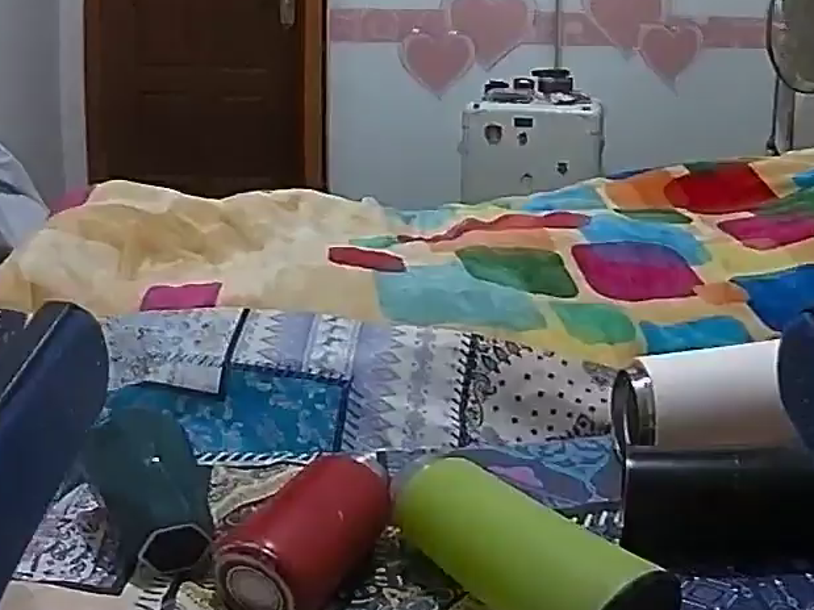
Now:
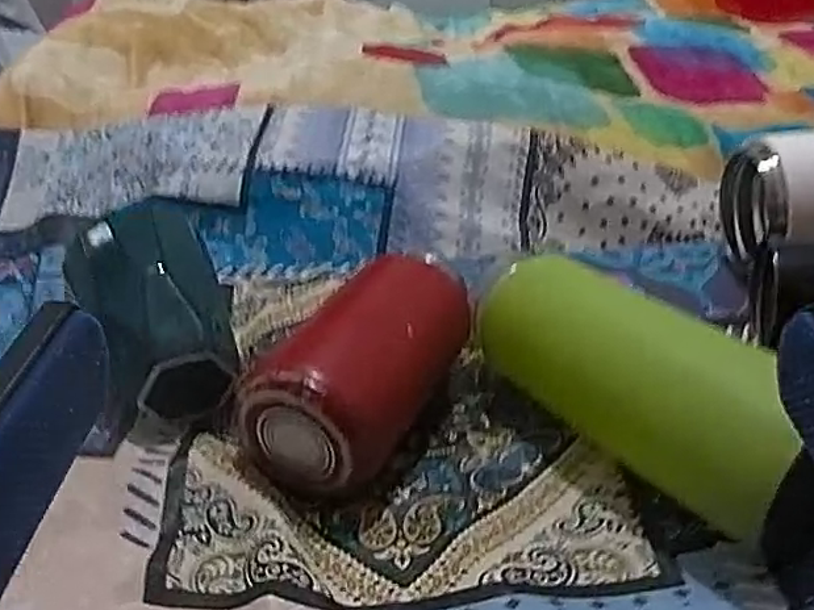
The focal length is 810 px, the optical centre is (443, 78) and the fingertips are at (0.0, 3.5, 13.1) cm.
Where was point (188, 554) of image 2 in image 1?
out of view
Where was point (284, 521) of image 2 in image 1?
out of view
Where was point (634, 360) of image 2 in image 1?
[498, 541]
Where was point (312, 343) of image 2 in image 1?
[269, 521]
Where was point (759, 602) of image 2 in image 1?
out of view
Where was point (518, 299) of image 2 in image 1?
[427, 492]
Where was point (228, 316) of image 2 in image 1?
[207, 493]
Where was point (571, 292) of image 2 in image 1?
[468, 489]
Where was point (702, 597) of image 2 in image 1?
out of view
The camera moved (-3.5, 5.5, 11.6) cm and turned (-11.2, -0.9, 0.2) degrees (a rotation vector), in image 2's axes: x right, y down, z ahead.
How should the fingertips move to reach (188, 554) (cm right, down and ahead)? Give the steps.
Match in image 1: out of view, so can't triangulate
Depth: about 23.4 cm
Right of the camera: about -8.8 cm
Down from the camera: about 16.4 cm
From the fingertips = (right, down, depth) - fingertips = (-8.8, 16.4, 23.4) - (0.0, 3.5, 13.1) = (-8.8, 12.9, 10.3) cm
Would the fingertips close on that exact spot? no
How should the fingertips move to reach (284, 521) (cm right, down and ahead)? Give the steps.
Match in image 1: out of view, so can't triangulate
Depth: about 24.8 cm
Right of the camera: about -5.5 cm
Down from the camera: about 15.4 cm
From the fingertips = (right, down, depth) - fingertips = (-5.5, 15.4, 24.8) - (0.0, 3.5, 13.1) = (-5.5, 11.9, 11.7) cm
Would the fingertips close on that exact spot? no
